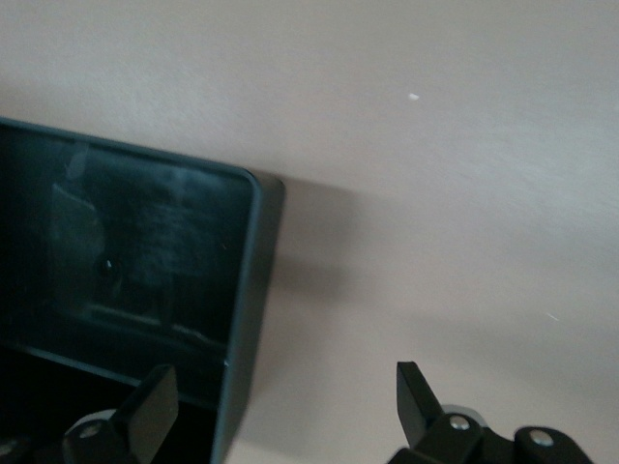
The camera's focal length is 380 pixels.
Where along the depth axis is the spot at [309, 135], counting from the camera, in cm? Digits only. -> 29.2
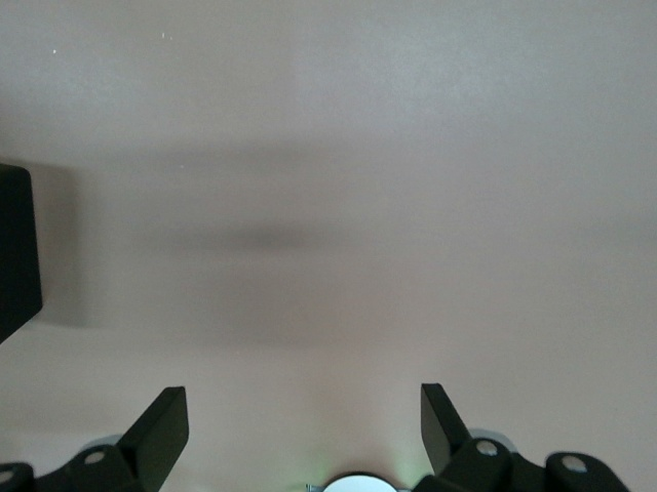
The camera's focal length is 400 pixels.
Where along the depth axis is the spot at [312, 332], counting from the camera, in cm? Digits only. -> 59.7
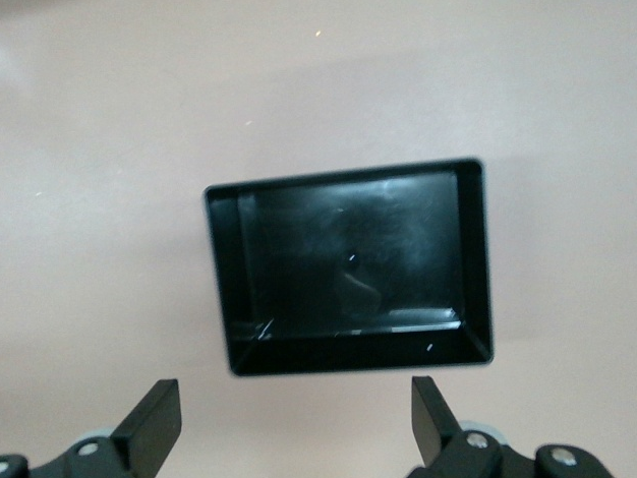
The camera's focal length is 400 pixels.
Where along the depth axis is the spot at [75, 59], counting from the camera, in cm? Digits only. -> 56.3
